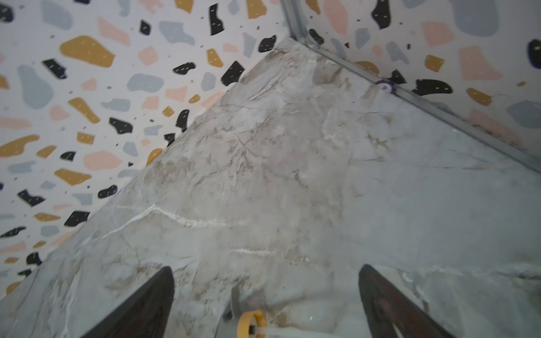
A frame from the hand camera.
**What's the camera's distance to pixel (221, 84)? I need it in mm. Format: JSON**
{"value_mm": 420}

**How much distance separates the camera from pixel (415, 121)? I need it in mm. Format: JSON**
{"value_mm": 226}

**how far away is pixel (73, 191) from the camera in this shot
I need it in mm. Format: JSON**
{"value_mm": 417}

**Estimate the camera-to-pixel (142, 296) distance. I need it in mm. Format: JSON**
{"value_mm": 73}

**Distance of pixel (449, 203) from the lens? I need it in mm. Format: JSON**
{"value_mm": 184}

